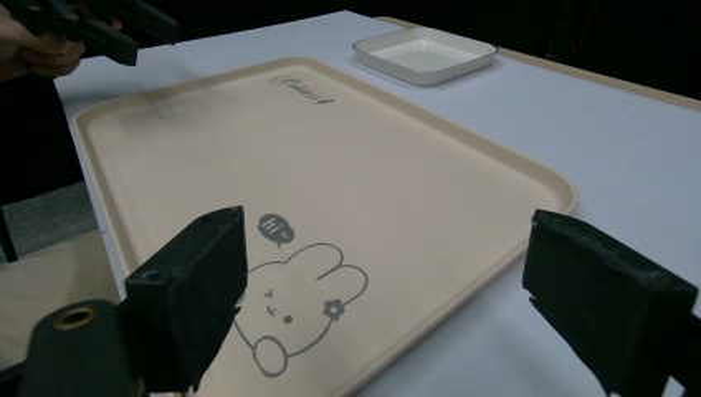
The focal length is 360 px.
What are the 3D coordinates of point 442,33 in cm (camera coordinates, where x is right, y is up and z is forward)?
(13.3, 23.7, 51.6)

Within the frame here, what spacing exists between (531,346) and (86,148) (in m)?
0.361

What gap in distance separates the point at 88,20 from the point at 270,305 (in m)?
0.304

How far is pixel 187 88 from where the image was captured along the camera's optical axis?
40.3 centimetres

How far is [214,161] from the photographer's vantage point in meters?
0.296

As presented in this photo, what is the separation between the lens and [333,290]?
7.65 inches

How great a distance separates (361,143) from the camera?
0.311m

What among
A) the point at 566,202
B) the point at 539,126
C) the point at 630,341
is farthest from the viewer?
the point at 539,126

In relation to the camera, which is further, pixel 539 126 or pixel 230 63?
pixel 230 63

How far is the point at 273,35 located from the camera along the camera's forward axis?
0.580 m

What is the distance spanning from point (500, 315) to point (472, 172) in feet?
0.395

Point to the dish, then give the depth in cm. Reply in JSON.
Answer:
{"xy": [425, 55], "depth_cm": 48.5}

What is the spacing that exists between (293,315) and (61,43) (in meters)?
0.339

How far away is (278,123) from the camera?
13.50 inches

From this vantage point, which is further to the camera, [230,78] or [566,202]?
[230,78]

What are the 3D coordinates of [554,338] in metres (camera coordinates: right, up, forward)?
(0.099, -0.068, 0.173)

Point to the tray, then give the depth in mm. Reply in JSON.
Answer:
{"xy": [248, 131], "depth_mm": 332}

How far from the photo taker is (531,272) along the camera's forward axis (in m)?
0.094

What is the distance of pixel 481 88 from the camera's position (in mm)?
399
